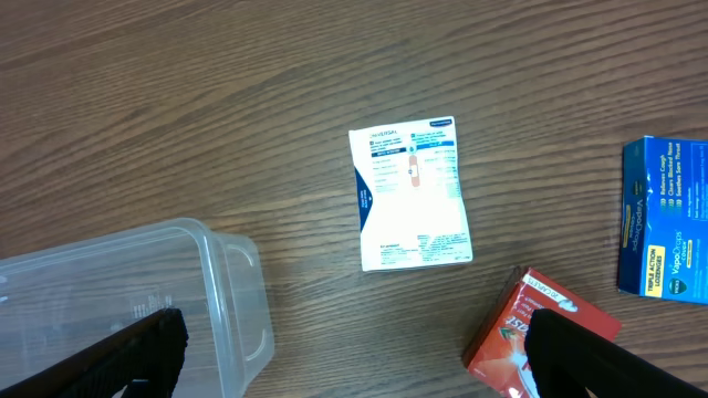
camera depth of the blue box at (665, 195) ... 9.7 inches
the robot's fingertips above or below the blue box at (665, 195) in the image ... below
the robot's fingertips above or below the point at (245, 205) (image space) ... below
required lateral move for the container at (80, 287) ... left
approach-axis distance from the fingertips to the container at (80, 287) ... 7.9 inches
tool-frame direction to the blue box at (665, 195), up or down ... down
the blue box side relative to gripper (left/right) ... right
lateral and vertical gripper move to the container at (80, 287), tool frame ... 10.3 inches to the left; 5.9 inches down
